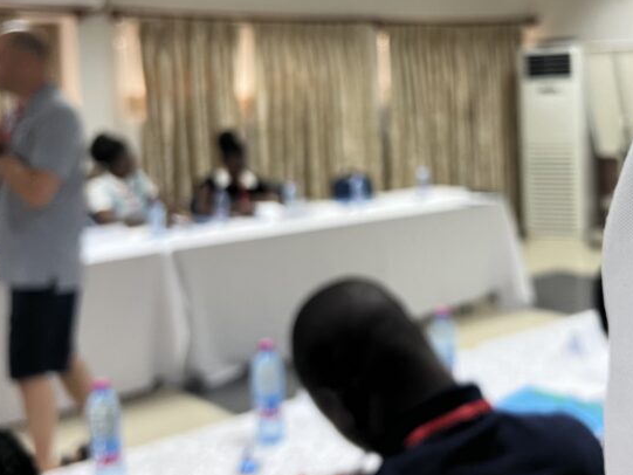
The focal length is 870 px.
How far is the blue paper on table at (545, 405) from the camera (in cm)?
217.2
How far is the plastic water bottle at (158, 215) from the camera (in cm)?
443.8
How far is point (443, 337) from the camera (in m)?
2.730
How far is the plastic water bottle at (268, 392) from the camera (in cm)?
215.0
